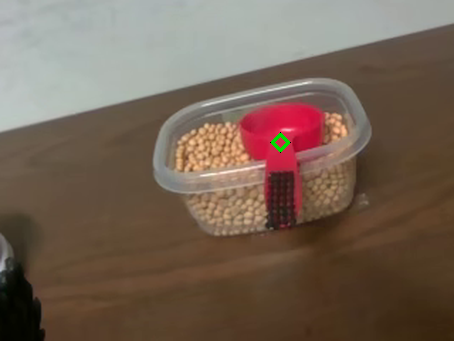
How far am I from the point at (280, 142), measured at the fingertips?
About 21.9 centimetres.
